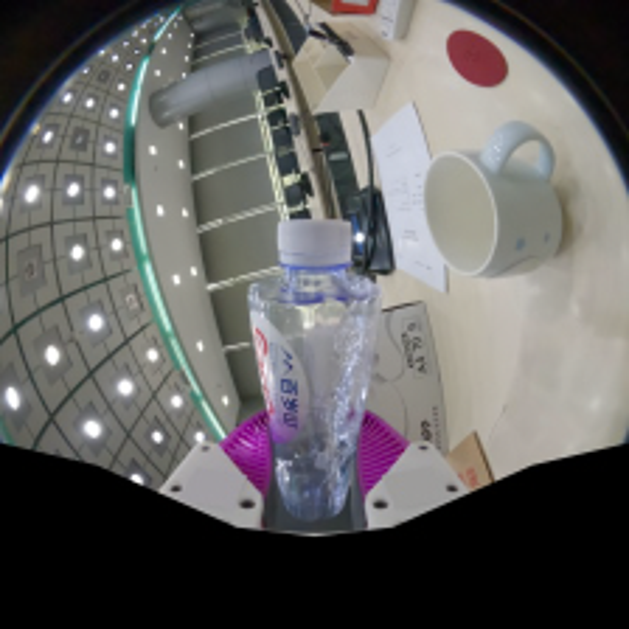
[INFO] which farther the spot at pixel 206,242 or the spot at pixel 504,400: The spot at pixel 206,242
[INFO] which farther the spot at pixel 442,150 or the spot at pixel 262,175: The spot at pixel 262,175
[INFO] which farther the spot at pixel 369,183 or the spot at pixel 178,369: The spot at pixel 178,369
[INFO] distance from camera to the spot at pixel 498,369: 23 cm
